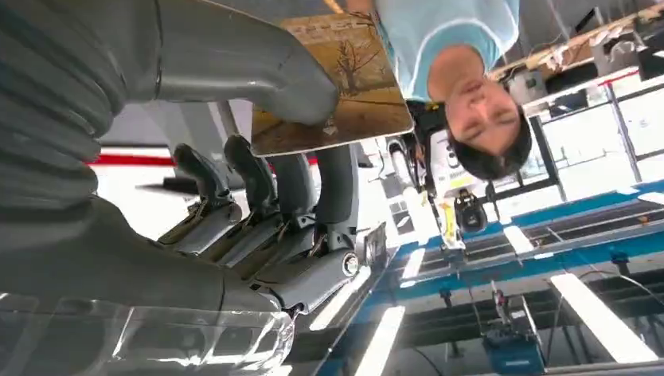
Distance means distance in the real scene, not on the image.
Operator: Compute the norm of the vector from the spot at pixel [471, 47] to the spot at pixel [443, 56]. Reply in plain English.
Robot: It's about 2.5 inches.
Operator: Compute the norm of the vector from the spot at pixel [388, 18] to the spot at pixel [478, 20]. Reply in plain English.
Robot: Roughly 7.7 inches in a straight line.
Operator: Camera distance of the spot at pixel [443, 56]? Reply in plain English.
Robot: Roughly 30.7 inches from the viewpoint.
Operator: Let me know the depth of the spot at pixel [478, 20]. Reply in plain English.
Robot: About 29.2 inches from the camera.
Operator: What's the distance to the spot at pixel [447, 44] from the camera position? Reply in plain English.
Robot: Looks like 30.3 inches.
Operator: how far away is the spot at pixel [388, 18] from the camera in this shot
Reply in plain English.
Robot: It's 31.0 inches away.
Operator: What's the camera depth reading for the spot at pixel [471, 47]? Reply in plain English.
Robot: The camera is 30.3 inches from the spot at pixel [471, 47].
